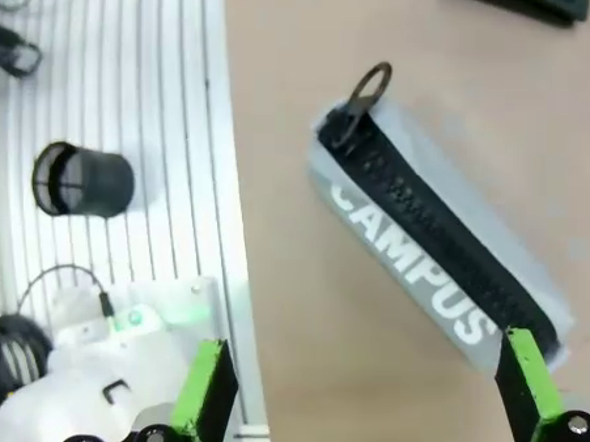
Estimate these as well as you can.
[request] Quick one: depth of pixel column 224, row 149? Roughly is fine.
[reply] 53 cm
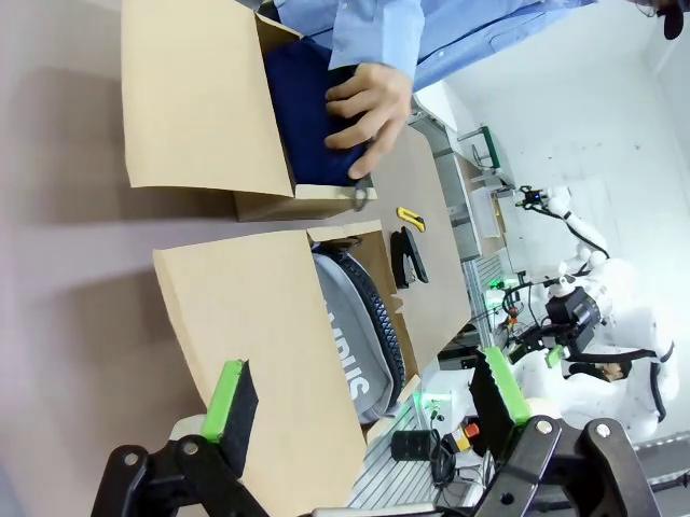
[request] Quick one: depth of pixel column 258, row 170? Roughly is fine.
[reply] 34 cm
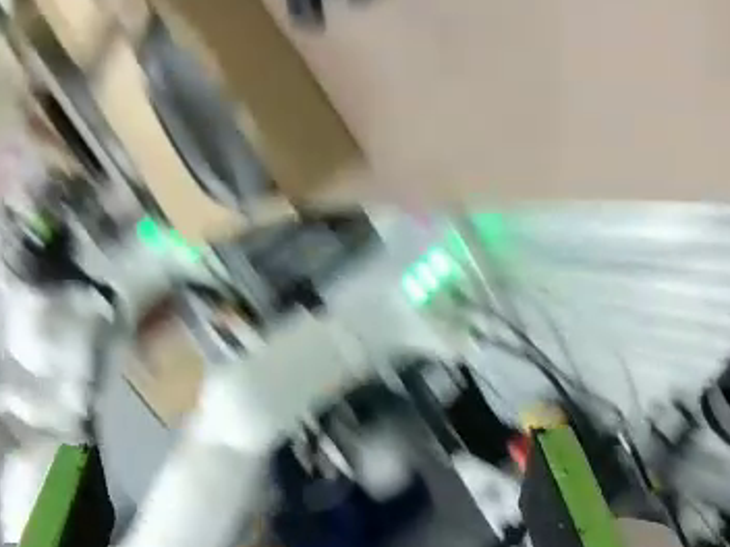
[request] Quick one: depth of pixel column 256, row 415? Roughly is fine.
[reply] 89 cm
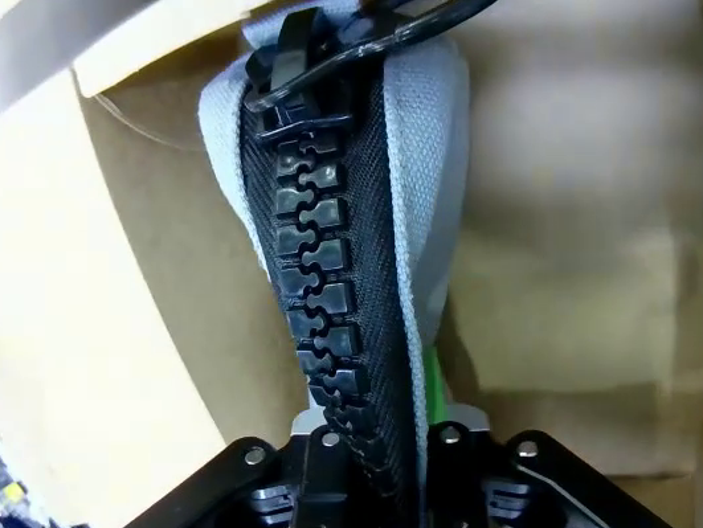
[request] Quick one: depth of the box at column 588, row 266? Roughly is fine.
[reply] 17 cm
